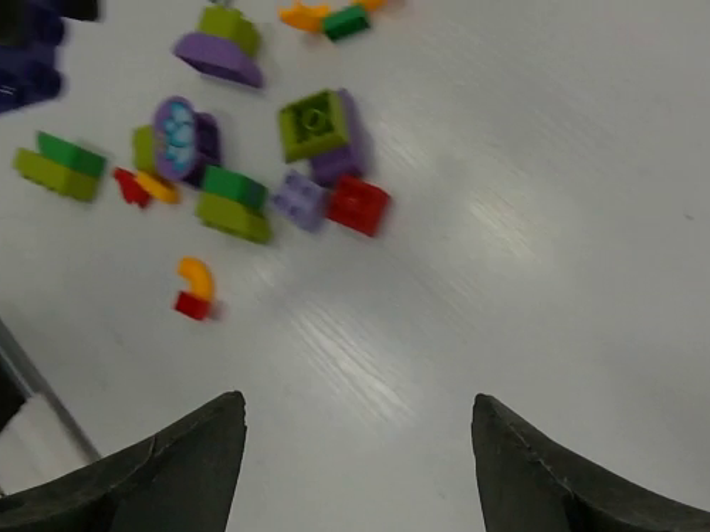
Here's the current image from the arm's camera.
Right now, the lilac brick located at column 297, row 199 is 26.5 cm from the gripper tips.
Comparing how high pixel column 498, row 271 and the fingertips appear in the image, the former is higher.
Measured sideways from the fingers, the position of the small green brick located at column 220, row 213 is 10.6 cm left.
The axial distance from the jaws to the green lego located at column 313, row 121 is 26.1 cm.
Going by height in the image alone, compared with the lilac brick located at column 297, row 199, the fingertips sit lower.
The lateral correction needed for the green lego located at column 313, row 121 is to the left.
